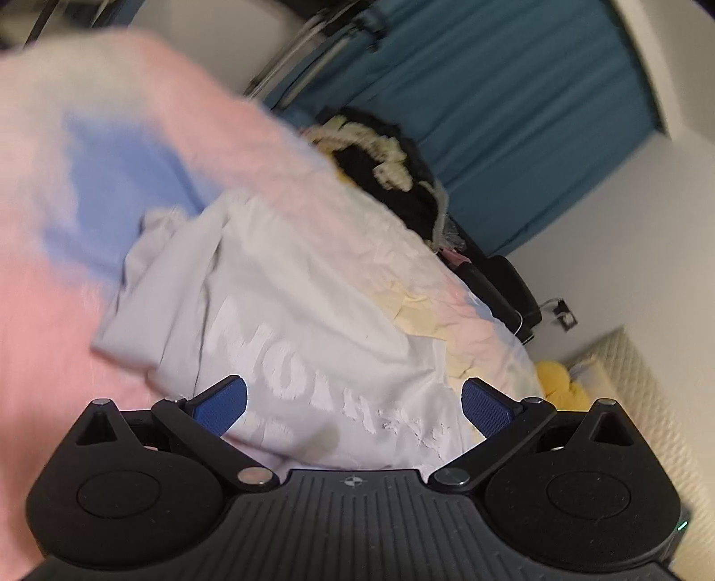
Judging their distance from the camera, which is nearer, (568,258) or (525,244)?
(568,258)

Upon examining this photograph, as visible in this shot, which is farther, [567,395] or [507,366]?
[567,395]

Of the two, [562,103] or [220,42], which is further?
[562,103]

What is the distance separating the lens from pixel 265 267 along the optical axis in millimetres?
315

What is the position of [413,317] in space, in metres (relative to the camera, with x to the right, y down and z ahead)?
(0.101, 0.030, 0.551)

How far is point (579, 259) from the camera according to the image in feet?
5.31

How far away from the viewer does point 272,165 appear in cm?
47.3

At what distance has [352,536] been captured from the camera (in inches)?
1.83

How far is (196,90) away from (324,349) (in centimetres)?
45.2

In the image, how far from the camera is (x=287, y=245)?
1.129 feet

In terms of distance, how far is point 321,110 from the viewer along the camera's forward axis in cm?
143.2

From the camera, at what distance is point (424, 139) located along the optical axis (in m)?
1.59

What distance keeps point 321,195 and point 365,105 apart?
121.2cm

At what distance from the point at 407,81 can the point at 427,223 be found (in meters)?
0.73

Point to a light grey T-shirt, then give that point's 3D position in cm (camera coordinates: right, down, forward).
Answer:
[277,286], at (-7.0, -1.2, 30.8)

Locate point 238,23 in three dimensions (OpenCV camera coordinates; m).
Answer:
(-0.538, -1.307, 1.111)

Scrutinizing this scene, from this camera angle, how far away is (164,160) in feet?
0.97

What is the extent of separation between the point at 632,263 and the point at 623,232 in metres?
0.24
